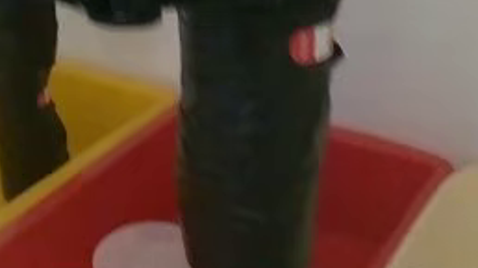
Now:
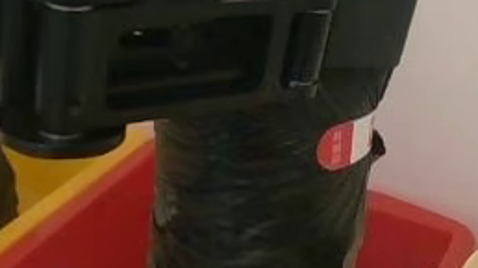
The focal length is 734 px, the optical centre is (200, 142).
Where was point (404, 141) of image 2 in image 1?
[392, 90]
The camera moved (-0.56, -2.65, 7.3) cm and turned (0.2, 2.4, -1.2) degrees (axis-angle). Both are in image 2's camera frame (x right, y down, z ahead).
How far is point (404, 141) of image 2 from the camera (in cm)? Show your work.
In image 1: (392, 90)
Lens distortion: small
With the camera's turn undone = (392, 90) rotated by (-0.2, -2.4, 1.2) degrees = (360, 97)
Parallax in x = 360 − 404 = -44 px
Pixels from centre = 360 − 200 = 160 px
Depth = (focal length × move right − pixels from centre × move ahead) ÷ parallax = (734 × (-0.56) − 160 × 7.3) ÷ (-44) = (-411.04 − 1168) ÷ (-44) = -1579.04 ÷ (-44) = 35.9 cm
